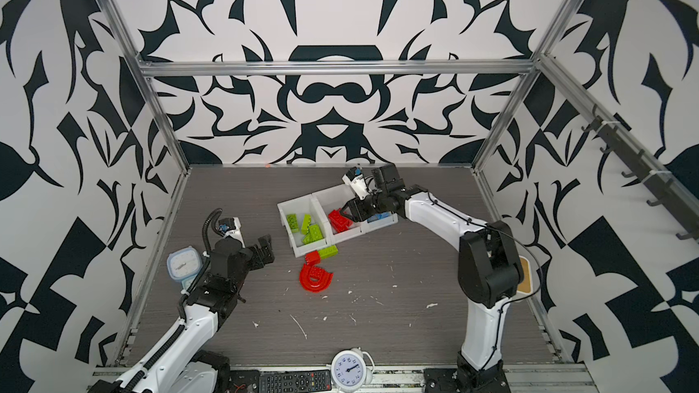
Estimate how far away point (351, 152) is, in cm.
124.8
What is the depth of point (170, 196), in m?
1.20
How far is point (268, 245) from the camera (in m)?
0.77
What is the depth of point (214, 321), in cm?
57.6
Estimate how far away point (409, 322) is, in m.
0.86
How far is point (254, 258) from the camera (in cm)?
76.0
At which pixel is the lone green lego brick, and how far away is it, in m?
(292, 218), 1.044 m
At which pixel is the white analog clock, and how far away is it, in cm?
(351, 369), 75.7 cm
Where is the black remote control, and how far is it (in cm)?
(270, 383), 74.2 cm
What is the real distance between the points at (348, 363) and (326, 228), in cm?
37.9
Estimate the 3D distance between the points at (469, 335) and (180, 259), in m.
0.79
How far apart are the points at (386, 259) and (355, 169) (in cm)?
31.6
